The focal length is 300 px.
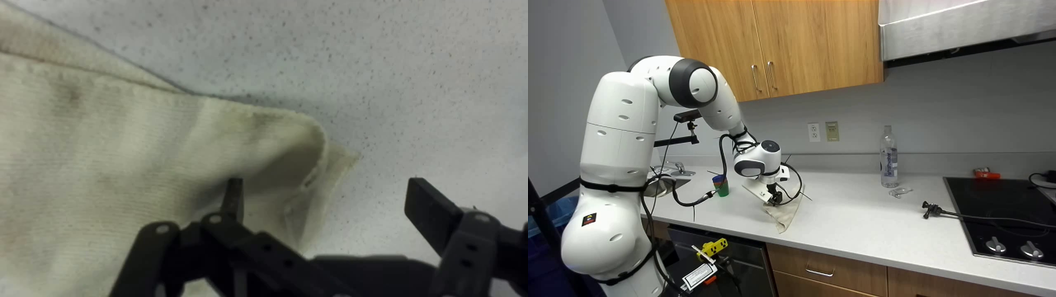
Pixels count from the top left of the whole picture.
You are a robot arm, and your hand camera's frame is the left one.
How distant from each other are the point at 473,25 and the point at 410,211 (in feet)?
0.525

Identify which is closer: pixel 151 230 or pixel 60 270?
pixel 151 230

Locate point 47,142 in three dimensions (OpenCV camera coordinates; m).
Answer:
(-0.086, -0.003, 0.120)

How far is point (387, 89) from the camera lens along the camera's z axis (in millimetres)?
211

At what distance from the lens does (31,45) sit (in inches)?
4.31

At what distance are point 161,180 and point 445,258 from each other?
0.122 m

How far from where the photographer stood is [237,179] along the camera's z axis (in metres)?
0.151

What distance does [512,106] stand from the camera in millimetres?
314

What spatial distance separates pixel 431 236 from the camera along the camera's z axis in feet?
0.443

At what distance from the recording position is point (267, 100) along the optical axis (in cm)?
16.9

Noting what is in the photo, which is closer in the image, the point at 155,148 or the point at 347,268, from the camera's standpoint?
the point at 347,268

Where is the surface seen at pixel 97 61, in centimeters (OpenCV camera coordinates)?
(-6.7, -3.5, 12.1)

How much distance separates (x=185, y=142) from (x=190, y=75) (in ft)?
0.108

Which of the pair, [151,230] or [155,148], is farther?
[155,148]

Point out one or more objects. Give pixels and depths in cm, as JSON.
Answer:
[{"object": "towel", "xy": [123, 145], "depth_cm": 13.5}]

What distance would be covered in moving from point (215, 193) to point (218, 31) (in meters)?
0.084

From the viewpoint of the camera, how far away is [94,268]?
5.86 inches

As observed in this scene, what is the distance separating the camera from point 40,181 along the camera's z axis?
0.124 m
